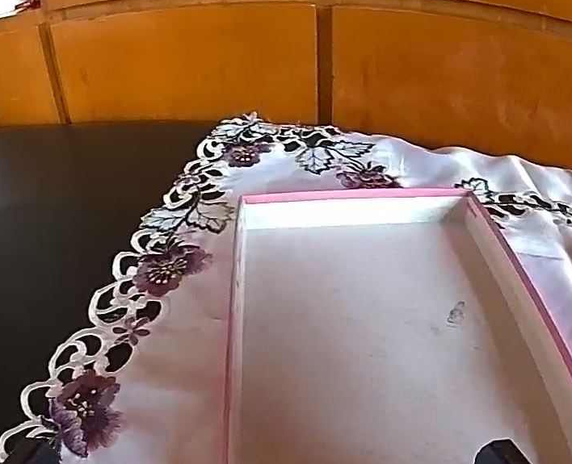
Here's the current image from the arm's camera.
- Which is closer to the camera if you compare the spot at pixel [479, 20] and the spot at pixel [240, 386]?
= spot at pixel [240, 386]
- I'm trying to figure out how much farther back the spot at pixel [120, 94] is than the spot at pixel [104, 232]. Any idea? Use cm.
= 22.7
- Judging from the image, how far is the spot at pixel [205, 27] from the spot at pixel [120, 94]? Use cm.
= 16.1
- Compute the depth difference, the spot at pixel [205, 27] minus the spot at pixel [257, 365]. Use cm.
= 28.6
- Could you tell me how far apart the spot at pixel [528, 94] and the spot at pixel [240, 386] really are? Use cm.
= 46.8
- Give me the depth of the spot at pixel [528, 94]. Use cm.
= 51.6
